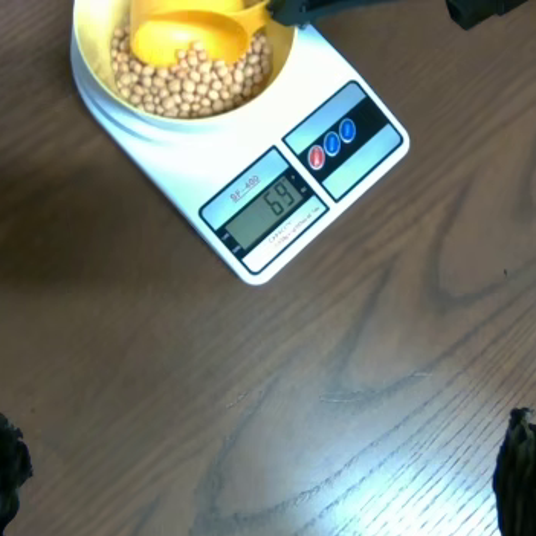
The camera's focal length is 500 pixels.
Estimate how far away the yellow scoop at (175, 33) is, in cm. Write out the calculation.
Actual size ≈ 7.2 cm
Edge pixels: (132, 33), (252, 33)
Size in pixels = 252 − 132 = 120 px
Depth = focal length × actual size / size in pixels = 500 × 7.2 / 120 = 30.0 cm
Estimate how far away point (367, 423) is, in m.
0.323
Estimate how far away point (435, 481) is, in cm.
32.2
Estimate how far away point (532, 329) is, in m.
0.343
